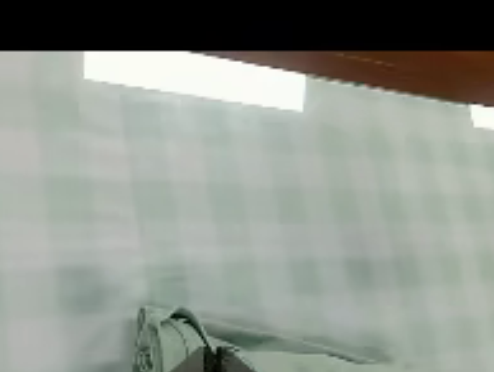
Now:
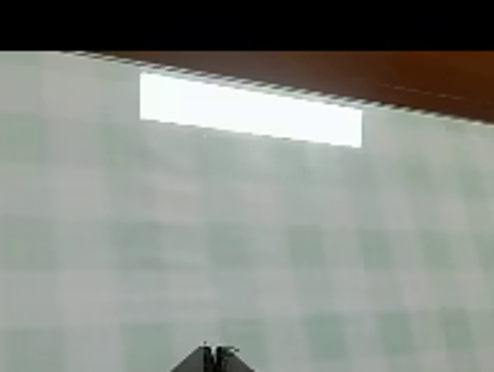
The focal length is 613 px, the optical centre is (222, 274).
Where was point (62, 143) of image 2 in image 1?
[0, 106]
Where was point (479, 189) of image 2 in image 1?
[399, 148]
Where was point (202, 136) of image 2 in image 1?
[135, 98]
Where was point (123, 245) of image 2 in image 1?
[61, 201]
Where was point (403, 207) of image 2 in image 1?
[326, 165]
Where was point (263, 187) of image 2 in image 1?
[194, 146]
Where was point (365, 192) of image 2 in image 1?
[290, 150]
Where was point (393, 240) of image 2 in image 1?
[316, 195]
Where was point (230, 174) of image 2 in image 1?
[162, 134]
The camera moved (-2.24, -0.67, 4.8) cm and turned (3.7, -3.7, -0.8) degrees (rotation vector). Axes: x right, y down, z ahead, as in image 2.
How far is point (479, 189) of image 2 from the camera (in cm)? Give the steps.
Match in image 1: (399, 148)
Lens distortion: small
Without the rotation = (399, 148) rotated by (-3.7, 3.7, 0.8) degrees = (442, 189)
Shift in x = 442 − 479 = -37 px
Pixels from centre = 442 − 222 = 220 px
Depth = (focal length × move right − pixels from centre × move ahead) / shift = (613 × (-2.24) − 220 × 4.8) / (-37) = (-1373.12 − 1056) / (-37) = -2429.12 / (-37) = 65.7 cm
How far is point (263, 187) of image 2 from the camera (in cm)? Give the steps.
Match in image 1: (194, 146)
Lens distortion: small
Without the rotation = (194, 146) rotated by (-3.7, 3.7, 0.8) degrees = (235, 187)
Shift in x = 235 − 263 = -28 px
Pixels from centre = 235 − 222 = 13 px
Depth = (focal length × move right − pixels from centre × move ahead) / shift = (613 × (-2.24) − 13 × 4.8) / (-28) = (-1373.12 − 62.4) / (-28) = -1435.52 / (-28) = 51.3 cm
